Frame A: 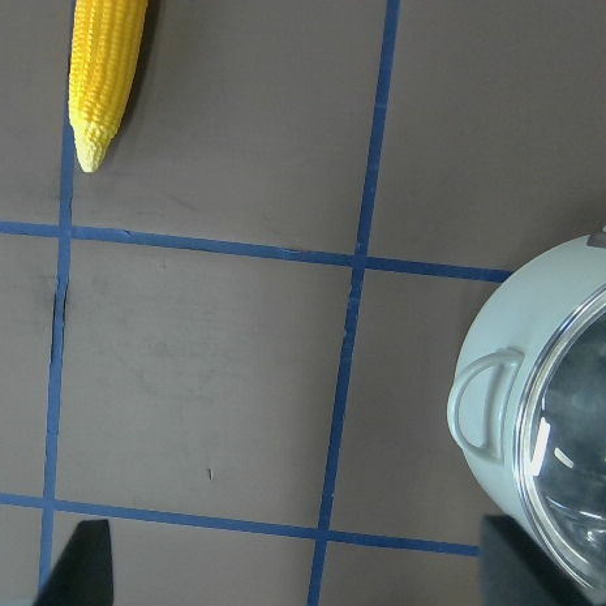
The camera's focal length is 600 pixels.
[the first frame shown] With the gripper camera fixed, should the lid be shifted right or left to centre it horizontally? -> Left.
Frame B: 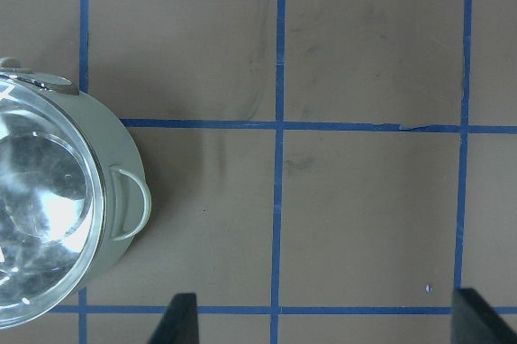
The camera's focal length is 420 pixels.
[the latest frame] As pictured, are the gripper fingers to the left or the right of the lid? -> Right.
